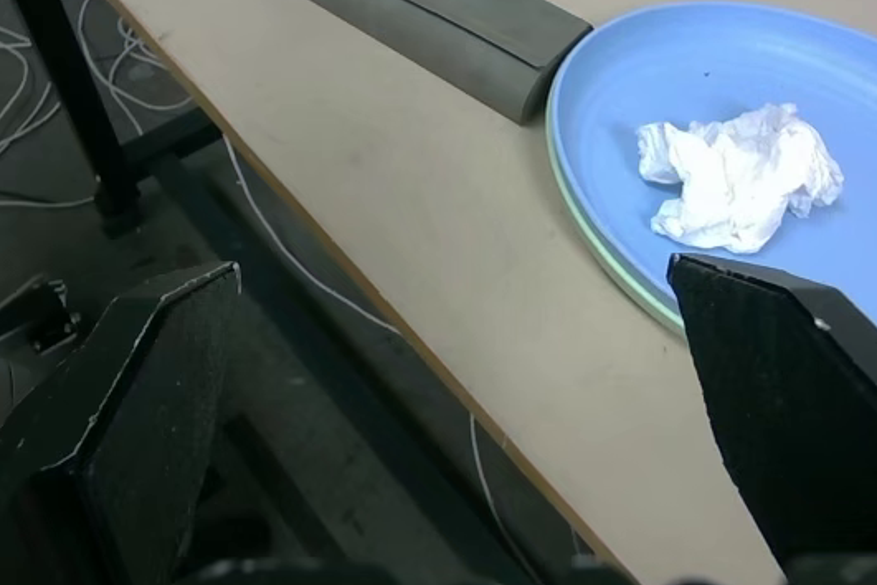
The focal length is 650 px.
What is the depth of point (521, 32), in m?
0.27
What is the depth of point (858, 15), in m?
0.33
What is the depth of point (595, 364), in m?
0.22
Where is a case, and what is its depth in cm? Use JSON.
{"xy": [421, 2], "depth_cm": 28.1}
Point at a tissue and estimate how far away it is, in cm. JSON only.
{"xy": [739, 175], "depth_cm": 22.8}
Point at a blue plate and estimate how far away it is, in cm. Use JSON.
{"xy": [715, 65], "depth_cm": 28.6}
